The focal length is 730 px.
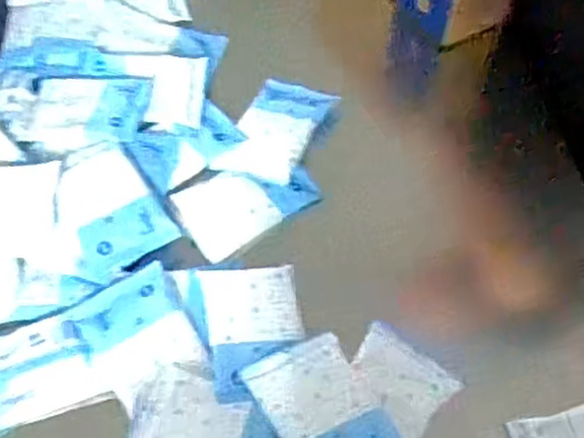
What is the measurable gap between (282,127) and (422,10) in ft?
0.811

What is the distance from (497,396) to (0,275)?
693mm

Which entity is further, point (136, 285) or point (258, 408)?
point (136, 285)

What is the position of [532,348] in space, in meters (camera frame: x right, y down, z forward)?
(0.323, 0.175, 0.993)

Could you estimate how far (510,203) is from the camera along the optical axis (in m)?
0.985

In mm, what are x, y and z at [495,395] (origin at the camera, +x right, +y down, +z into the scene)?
(287, 248, 1037)

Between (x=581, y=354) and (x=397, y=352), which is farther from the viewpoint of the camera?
(x=581, y=354)

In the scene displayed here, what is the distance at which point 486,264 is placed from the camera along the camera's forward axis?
1037 millimetres

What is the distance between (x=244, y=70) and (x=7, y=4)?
36.9 cm

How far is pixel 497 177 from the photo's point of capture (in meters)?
0.975

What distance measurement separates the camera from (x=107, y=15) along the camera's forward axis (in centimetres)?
86.2

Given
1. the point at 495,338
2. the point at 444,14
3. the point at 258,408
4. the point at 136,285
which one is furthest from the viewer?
the point at 495,338

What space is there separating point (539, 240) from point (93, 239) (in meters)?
0.587

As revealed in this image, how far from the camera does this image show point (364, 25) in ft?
3.604

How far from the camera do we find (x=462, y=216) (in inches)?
41.54

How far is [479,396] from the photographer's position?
105.8 cm

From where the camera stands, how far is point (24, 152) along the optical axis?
740 mm

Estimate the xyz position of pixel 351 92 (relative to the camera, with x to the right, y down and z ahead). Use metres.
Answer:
(0.093, -0.197, 1.136)

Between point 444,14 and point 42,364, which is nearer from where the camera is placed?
point 42,364

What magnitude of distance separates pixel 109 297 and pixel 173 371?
0.299 ft

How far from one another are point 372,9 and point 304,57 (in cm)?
12.4

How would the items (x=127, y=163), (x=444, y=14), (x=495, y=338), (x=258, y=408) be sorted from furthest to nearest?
(x=495, y=338) → (x=444, y=14) → (x=127, y=163) → (x=258, y=408)

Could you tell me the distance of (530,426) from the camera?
0.601 metres
